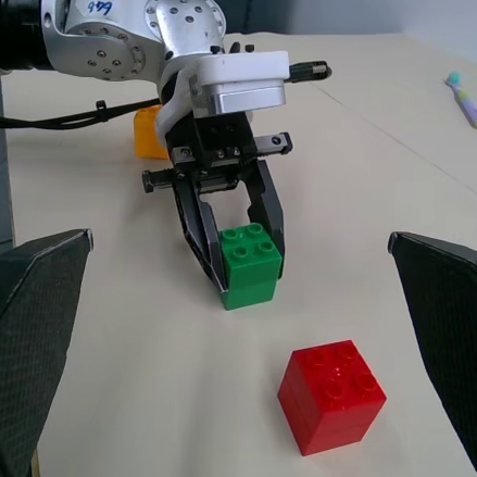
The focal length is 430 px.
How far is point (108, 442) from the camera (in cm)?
18.3
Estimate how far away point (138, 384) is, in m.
0.207
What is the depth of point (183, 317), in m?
0.241
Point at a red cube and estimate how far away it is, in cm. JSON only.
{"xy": [333, 398], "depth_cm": 16.8}
